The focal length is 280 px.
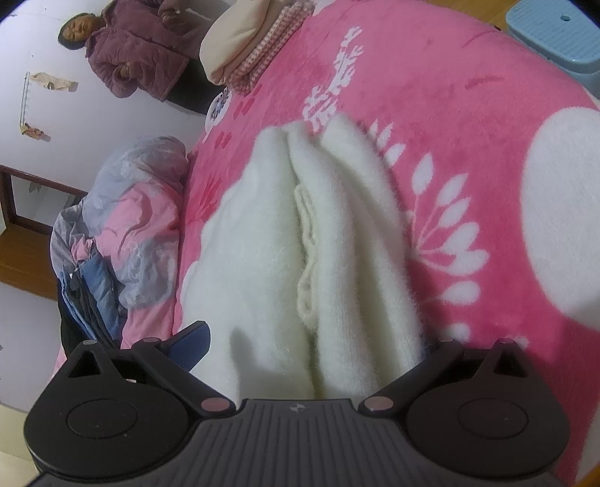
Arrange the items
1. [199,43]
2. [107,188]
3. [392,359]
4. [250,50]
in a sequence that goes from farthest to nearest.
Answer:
[199,43] → [107,188] → [250,50] → [392,359]

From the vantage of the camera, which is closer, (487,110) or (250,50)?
(487,110)

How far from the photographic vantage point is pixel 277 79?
1.212 feet

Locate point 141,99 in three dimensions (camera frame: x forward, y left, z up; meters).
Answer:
(1.204, 0.867, 0.870)

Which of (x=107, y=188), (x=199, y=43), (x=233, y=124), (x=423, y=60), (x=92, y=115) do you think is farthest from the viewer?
(x=92, y=115)

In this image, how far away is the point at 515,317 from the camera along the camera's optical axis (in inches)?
3.22

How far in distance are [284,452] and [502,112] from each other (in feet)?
0.528

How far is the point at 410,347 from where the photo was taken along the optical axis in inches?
3.57

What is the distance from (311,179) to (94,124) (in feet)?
5.856

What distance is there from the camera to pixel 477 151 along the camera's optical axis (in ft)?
0.355

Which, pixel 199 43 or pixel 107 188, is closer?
pixel 107 188

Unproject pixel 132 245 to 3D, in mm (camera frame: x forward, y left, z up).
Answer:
(508, 338, 19)

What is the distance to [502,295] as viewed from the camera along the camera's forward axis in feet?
0.291

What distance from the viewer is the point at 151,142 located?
64.4 cm

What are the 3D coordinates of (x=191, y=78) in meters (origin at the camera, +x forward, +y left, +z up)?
(0.915, 0.427, 0.723)

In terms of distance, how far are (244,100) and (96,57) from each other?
990 millimetres

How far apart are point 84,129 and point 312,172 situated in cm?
182.7

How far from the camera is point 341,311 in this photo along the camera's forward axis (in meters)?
0.099

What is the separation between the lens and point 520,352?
0.065 metres

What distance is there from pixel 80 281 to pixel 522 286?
28.37 inches

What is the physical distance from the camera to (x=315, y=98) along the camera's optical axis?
25.0 cm

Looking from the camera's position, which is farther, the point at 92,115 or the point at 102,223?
the point at 92,115

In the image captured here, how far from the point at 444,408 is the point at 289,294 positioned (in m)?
0.077
